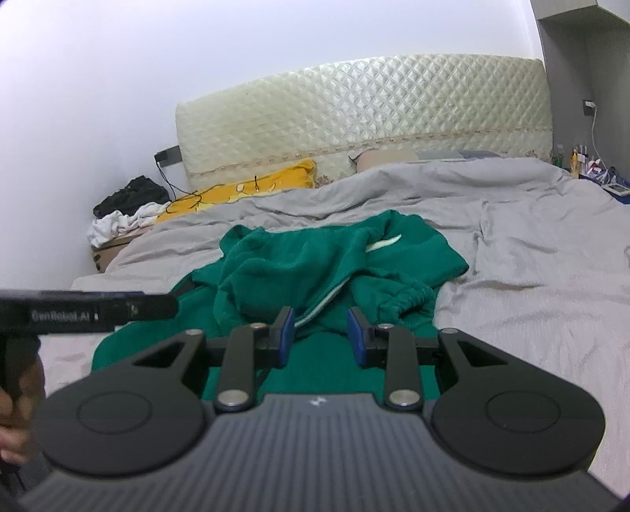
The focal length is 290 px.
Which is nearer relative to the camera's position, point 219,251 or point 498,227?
point 498,227

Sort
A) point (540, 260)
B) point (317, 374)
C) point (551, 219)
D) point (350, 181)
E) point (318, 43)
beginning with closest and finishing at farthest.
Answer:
point (317, 374)
point (540, 260)
point (551, 219)
point (350, 181)
point (318, 43)

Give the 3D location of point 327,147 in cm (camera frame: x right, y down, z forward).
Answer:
(3.1, -40.6, 116.1)

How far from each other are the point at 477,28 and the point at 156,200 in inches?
71.37

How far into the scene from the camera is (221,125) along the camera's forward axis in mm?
1147

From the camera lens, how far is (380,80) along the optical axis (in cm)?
103.7

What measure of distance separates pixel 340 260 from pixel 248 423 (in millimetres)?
417

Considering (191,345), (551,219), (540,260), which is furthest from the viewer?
(551,219)

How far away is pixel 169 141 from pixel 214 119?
31.9cm

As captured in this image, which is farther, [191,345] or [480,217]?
[480,217]

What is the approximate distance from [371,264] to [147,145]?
1379 mm

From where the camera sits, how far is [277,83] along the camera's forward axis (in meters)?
1.079

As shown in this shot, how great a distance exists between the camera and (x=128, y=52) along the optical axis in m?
1.044

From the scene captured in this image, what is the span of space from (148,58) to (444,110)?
1470 millimetres

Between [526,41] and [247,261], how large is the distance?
67.14 inches

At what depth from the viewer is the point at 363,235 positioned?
0.489 m

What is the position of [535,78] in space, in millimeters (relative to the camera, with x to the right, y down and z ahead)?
(1038, -796, 927)

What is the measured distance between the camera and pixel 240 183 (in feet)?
3.750

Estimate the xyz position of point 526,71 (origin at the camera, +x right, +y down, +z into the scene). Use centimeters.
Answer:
(98.2, -81.8, 92.2)

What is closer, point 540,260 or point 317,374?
point 317,374

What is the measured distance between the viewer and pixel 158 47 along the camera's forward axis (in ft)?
3.451

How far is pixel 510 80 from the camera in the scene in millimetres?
953

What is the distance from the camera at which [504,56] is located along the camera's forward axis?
920 mm
